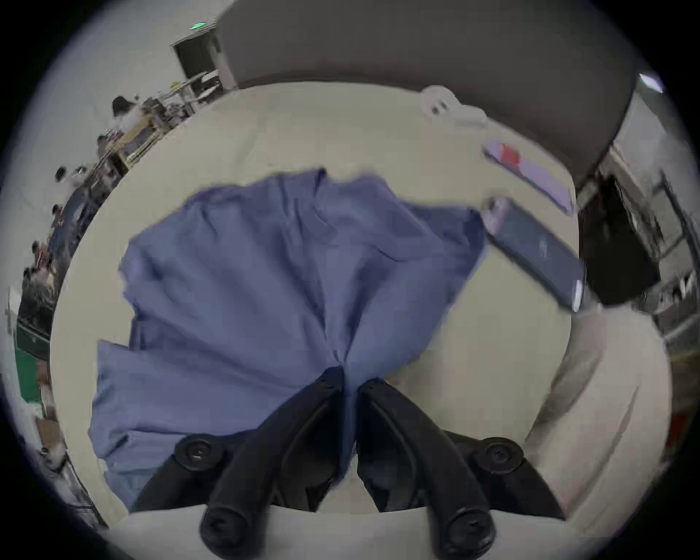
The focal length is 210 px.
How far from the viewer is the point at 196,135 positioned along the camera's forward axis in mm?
354

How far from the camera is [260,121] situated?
306 mm

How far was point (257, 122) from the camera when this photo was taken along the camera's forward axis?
1.003 ft

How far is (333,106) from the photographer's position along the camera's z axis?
296 mm

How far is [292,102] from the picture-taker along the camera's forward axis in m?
0.321

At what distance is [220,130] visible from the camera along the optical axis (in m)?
0.322

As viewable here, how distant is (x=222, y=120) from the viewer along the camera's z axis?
13.99 inches

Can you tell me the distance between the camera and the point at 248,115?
1.086 feet
